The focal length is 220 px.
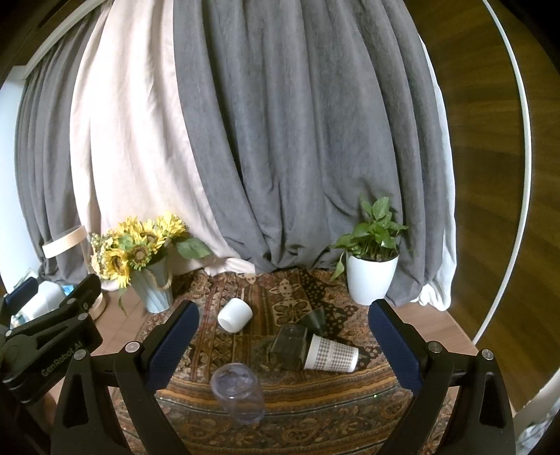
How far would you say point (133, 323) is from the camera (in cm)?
45.8

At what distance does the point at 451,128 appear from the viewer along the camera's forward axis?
13.45 inches

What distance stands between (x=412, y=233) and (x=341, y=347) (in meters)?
0.302

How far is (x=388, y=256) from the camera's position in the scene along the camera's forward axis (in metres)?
0.469

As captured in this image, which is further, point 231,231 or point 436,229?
point 231,231

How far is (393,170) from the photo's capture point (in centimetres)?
41.6

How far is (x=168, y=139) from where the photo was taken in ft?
1.548

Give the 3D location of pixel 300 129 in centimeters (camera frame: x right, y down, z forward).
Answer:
(3.9, -23.7, 42.8)

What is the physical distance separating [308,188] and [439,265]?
0.393m

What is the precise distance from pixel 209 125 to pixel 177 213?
25.5 cm

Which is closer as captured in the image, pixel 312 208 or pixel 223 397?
pixel 223 397

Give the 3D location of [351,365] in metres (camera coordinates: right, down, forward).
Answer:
(0.126, 0.231, 0.329)

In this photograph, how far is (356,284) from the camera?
1.671 feet

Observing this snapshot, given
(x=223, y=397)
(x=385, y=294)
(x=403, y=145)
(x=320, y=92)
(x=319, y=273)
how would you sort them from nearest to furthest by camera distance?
(x=223, y=397) → (x=403, y=145) → (x=320, y=92) → (x=385, y=294) → (x=319, y=273)

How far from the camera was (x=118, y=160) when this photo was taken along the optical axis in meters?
0.472

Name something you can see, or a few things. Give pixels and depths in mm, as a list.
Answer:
- checked paper cup (330, 354): 340 mm
- patterned rug (280, 406): 291 mm
- white cup (234, 315): 459 mm

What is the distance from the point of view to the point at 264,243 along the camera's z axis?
0.606 m

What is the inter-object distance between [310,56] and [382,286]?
59.7cm
